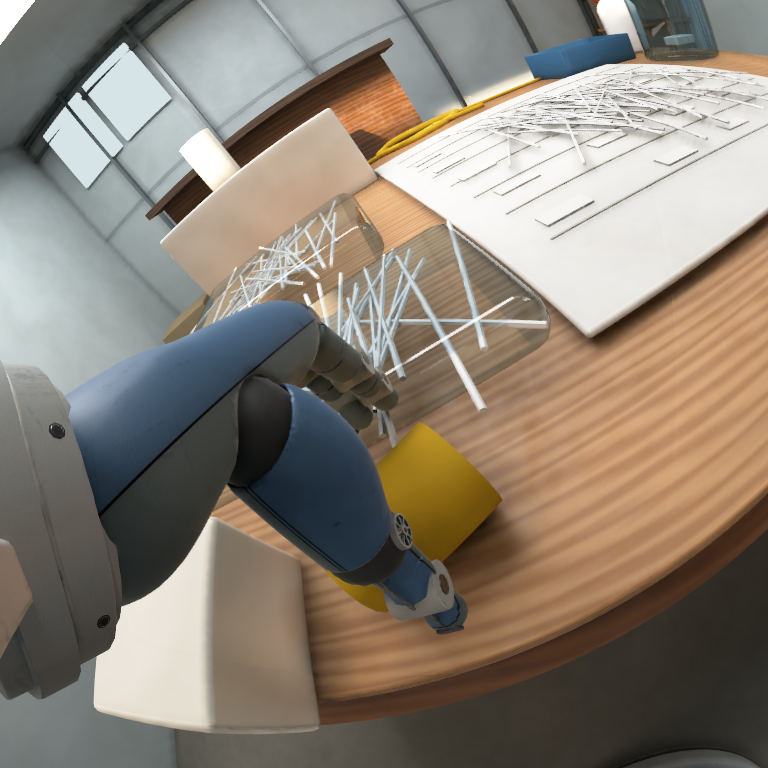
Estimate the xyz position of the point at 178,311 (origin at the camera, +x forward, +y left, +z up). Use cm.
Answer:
(277.5, 173.5, 61.2)

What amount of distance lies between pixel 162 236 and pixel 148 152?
2.227ft

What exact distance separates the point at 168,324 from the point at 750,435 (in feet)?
10.491

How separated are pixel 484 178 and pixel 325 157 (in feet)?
2.215

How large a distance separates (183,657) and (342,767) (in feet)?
3.441

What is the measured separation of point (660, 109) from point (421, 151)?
79.2 cm

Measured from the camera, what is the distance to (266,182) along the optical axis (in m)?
1.101

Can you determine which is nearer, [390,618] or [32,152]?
[390,618]

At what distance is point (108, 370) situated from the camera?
86mm

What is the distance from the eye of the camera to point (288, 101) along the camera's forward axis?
1379 mm

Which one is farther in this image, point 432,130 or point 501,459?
point 432,130

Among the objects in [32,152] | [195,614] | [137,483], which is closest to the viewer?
[137,483]

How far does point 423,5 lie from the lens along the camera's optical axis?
1.623 metres

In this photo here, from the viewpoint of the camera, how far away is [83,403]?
6.8 centimetres

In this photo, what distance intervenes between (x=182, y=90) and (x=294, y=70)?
2.603ft

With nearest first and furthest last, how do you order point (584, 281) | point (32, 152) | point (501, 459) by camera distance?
point (501, 459), point (584, 281), point (32, 152)

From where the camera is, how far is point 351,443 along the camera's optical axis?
0.423ft

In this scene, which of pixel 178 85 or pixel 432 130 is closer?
pixel 432 130

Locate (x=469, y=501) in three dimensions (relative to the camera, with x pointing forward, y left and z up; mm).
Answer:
(232, -56, -77)

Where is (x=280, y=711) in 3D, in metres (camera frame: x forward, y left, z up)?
(0.196, 0.078, -0.248)

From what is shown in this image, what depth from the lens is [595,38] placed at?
1.114 meters

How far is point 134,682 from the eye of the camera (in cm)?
18.9

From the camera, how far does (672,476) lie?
0.699 feet
